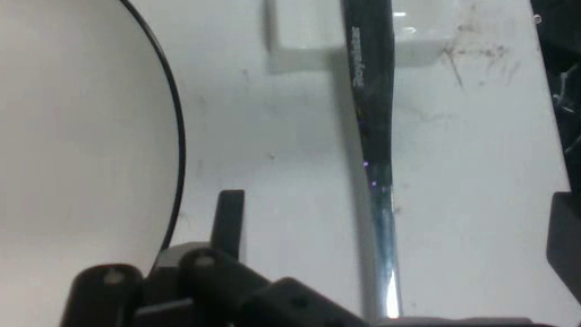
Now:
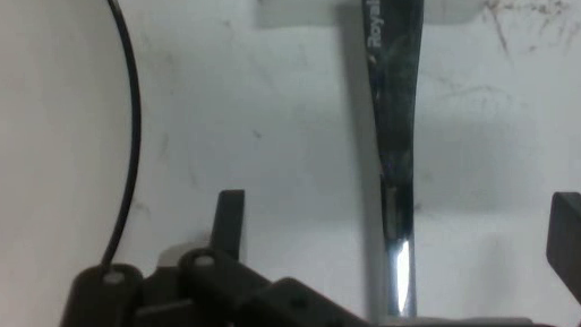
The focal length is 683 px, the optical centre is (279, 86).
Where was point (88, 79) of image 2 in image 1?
[141, 118]
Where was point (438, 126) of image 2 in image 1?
[411, 146]
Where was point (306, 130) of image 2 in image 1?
[308, 152]
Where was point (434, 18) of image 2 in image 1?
[403, 63]
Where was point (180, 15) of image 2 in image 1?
[209, 66]
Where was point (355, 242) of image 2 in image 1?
[349, 239]
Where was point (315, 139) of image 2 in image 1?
[316, 159]
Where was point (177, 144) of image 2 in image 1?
[209, 165]
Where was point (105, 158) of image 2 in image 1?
[155, 178]
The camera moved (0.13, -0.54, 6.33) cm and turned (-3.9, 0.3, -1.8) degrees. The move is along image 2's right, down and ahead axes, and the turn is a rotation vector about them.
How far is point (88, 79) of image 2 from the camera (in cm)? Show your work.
Match in image 1: (141, 118)
Lens distortion: small
Corrected for the turn = (141, 118) rotated by (3.9, -0.3, 1.8) degrees = (137, 67)
Parallax in x = 137 - 88 = 49 px
Pixels from centre = 137 - 279 = -142 px
Depth = (focal length * move right - pixels from centre * move ahead) / parallax = (683 * 0.13 - (-142) * 6.33) / 49 = (88.79 - (-898.86)) / 49 = 987.65 / 49 = 20.2 cm
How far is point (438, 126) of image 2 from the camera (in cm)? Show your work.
Match in image 1: (411, 146)
Lens distortion: small
Corrected for the turn = (411, 146) rotated by (3.9, -0.3, 1.8) degrees = (406, 103)
Parallax in x = 406 - 438 = -32 px
Pixels from centre = 406 - 279 = 127 px
Depth = (focal length * move right - pixels from centre * move ahead) / parallax = (683 * 0.13 - 127 * 6.33) / (-32) = (88.79 - 803.91) / (-32) = -715.12 / (-32) = 22.3 cm
